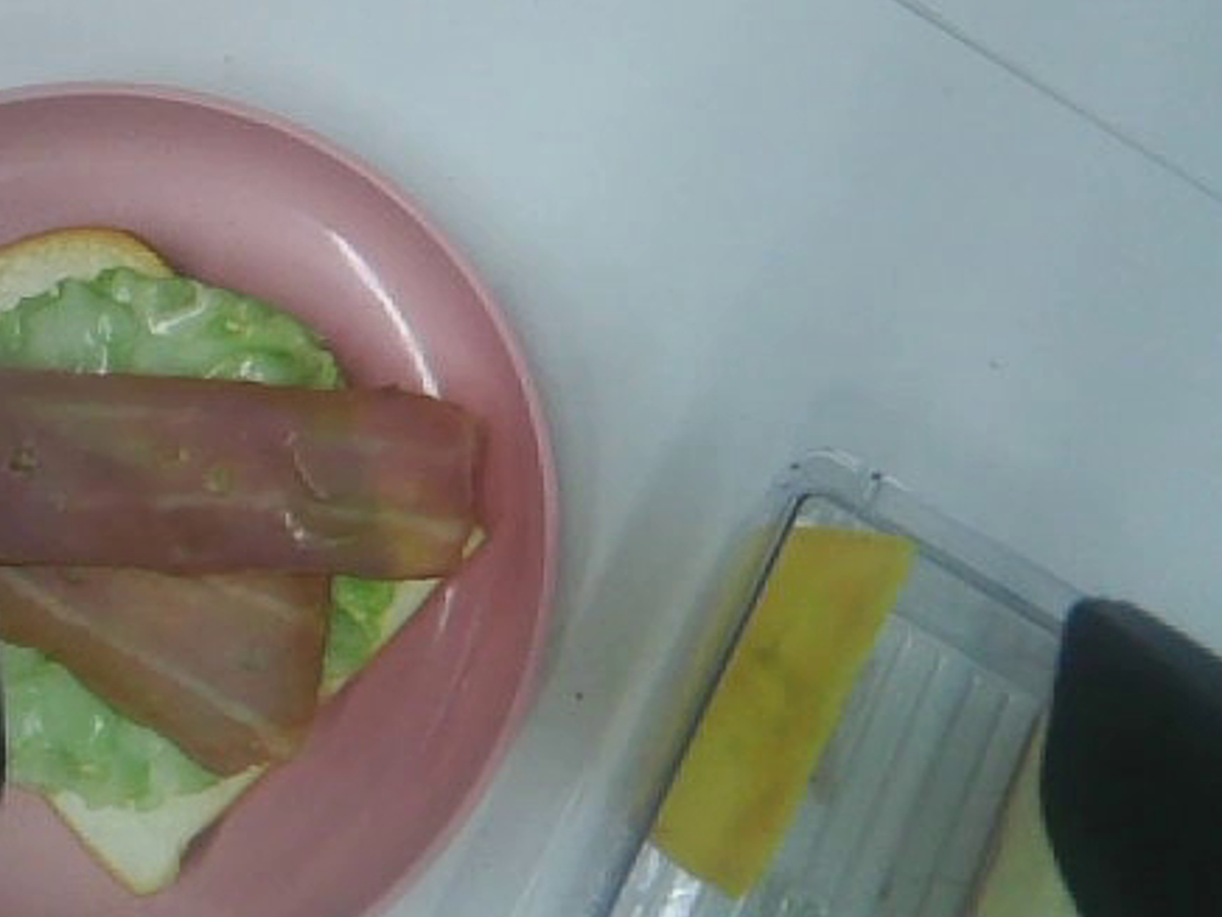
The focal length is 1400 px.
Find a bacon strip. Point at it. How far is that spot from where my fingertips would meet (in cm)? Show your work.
Where the fingertips would meet: at (541, 691), depth: about 12.0 cm
Bacon strip: at (23, 464), depth: about 30.4 cm
Ahead = object depth - fingertip depth = 30.4 - 12.0 = 18.4 cm
Right of the fingertips: about -11.2 cm
Down from the fingertips: about -0.2 cm
Straight-line distance = sqrt(ahead^2 + right^2 + down^2) = sqrt(18.4^2 + (-11.2)^2 + (-0.2)^2) = 21.5 cm
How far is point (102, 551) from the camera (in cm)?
30.6
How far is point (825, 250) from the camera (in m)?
0.395
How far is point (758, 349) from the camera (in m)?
0.384
